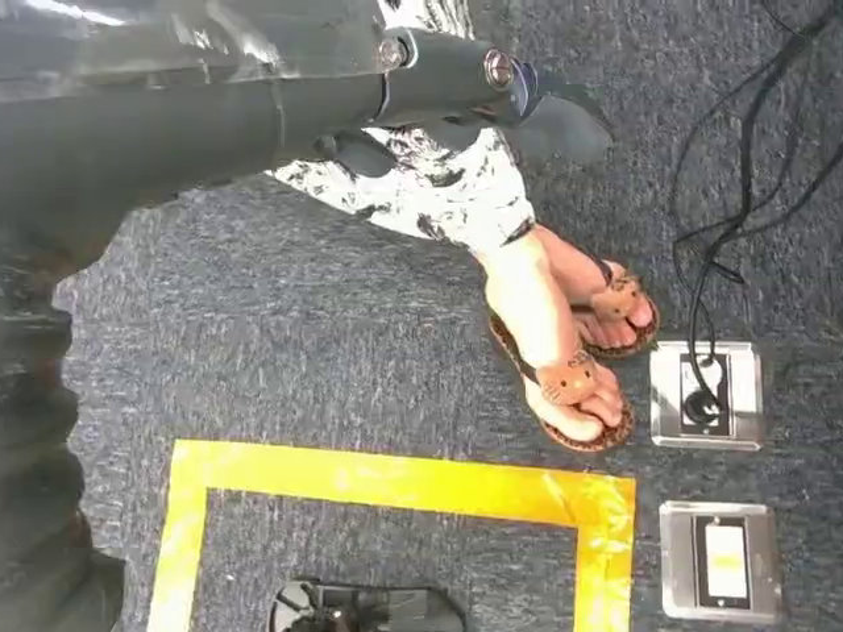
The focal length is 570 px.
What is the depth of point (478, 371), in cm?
71.4
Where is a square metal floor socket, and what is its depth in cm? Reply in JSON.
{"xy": [693, 424], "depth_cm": 64.9}
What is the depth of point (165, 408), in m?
0.813
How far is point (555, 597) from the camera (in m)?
0.652
